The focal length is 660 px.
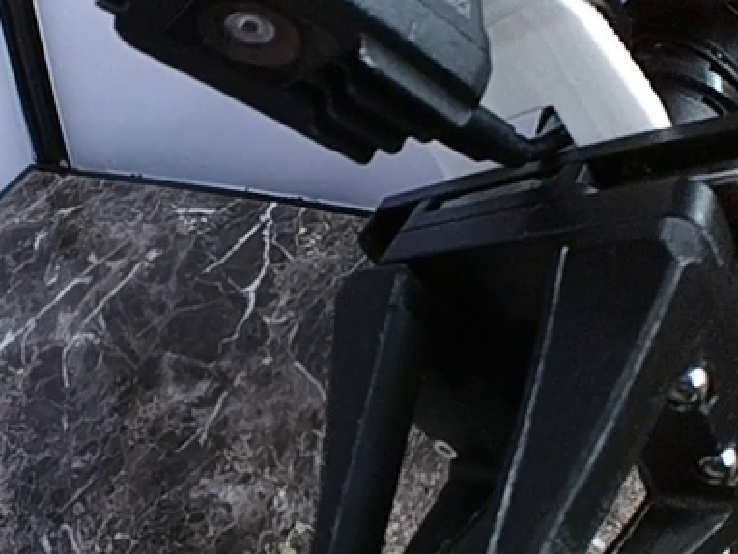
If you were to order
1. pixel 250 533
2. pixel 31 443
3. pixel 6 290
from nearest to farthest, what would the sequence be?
pixel 250 533, pixel 31 443, pixel 6 290

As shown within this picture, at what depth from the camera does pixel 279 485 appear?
395mm

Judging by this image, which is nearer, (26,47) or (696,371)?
(696,371)

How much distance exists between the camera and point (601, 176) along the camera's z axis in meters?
0.114

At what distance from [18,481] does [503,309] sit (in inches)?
15.09

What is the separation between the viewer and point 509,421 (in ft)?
0.456

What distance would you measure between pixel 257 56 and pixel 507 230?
50 millimetres

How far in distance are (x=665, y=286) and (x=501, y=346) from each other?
5.5 cm

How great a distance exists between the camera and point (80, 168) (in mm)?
762

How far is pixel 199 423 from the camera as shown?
0.429 meters

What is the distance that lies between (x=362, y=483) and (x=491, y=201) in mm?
58

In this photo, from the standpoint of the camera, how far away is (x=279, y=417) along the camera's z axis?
0.436m

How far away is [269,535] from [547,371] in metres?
0.321

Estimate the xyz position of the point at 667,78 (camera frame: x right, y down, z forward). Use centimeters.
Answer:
(7.0, -4.6, 14.0)

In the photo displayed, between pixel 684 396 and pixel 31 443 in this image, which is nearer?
pixel 684 396

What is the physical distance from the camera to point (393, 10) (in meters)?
0.080

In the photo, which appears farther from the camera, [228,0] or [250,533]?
[250,533]

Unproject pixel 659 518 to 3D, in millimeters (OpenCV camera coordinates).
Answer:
(53, 42, 107)

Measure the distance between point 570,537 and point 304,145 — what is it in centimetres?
61.8

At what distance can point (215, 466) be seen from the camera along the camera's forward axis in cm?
40.3

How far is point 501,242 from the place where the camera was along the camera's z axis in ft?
0.366

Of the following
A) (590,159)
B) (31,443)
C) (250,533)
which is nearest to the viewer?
(590,159)

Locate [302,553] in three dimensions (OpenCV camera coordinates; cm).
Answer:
(-3.6, 16.0, 36.1)
